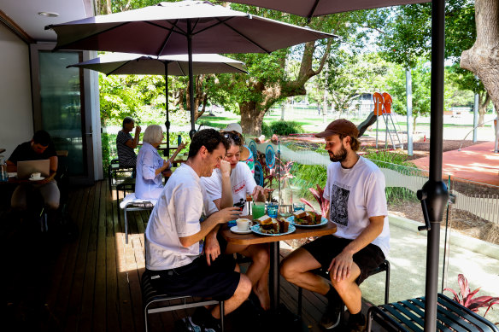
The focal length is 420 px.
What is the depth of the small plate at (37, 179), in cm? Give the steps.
Edges: (28, 179), (45, 178)
Actual size ~ 17.2 cm
Size in pixels = sqrt((45 - 28)**2 + (179 - 178)**2) = 17 px
Depth = focal length * actual size / size in pixels = 420 * 17.2 / 17 = 424.9 cm
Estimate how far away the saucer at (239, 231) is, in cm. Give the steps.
Edges: (229, 228), (250, 232)
Actual size ~ 12.6 cm
Size in pixels = sqrt((250 - 229)**2 + (232 - 228)**2) = 21 px
Depth = focal length * actual size / size in pixels = 420 * 12.6 / 21 = 252.0 cm
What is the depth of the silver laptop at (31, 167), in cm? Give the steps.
Edges: (16, 170), (49, 167)
Actual size ~ 34.8 cm
Size in pixels = sqrt((49 - 16)**2 + (170 - 167)**2) = 33 px
Depth = focal length * actual size / size in pixels = 420 * 34.8 / 33 = 442.9 cm
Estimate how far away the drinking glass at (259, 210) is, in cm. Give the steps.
Edges: (254, 202), (254, 220)
Actual size ~ 11.9 cm
Size in pixels = 220 - 202 = 18 px
Depth = focal length * actual size / size in pixels = 420 * 11.9 / 18 = 277.7 cm
